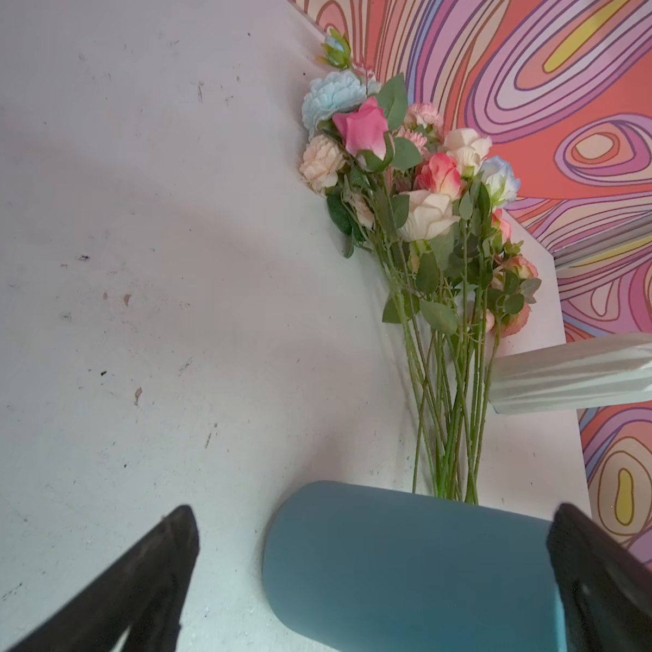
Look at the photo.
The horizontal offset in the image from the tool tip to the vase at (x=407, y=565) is 1.9 cm right.
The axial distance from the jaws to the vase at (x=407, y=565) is 5.9 cm.
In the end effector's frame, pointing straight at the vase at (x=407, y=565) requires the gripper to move down.
